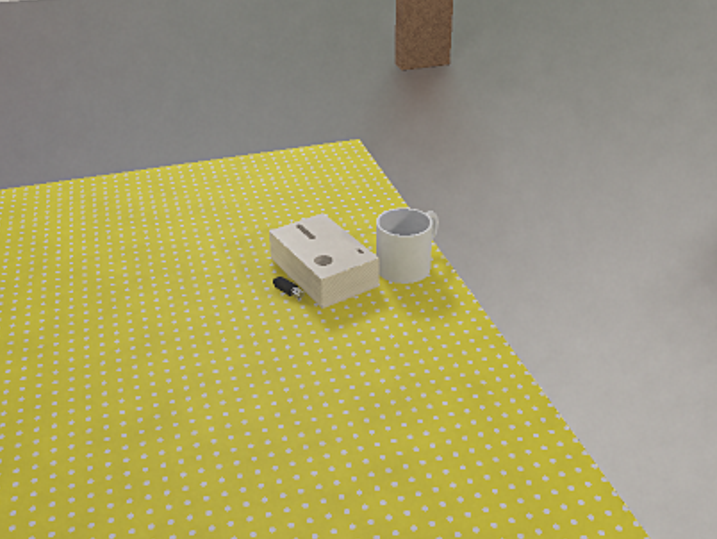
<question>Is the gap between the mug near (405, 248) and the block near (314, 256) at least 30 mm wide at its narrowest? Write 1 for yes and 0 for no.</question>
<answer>0</answer>
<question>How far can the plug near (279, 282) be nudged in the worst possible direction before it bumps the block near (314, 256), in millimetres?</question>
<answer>7 mm.</answer>
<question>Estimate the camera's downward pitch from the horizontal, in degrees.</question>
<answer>34°.</answer>
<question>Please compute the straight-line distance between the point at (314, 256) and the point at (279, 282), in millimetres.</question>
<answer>61 mm.</answer>
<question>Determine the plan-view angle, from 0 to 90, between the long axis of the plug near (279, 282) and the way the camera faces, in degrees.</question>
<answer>46°.</answer>
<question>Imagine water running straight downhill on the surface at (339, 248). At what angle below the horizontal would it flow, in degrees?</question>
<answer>1°.</answer>
